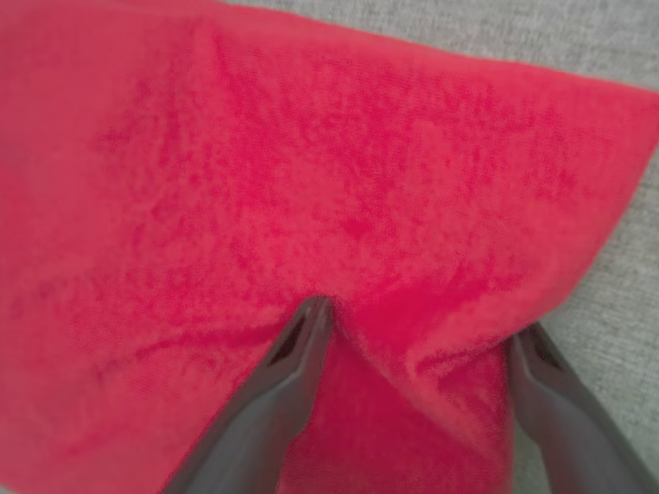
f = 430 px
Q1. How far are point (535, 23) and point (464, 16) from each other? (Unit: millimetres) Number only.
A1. 16

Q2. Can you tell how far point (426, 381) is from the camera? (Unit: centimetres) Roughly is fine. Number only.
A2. 9

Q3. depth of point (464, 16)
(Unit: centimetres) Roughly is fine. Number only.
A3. 10

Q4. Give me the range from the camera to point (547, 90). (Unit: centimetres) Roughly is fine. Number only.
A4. 8

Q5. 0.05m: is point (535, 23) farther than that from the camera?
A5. Yes.

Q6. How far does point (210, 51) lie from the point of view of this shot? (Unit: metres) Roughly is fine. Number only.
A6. 0.12

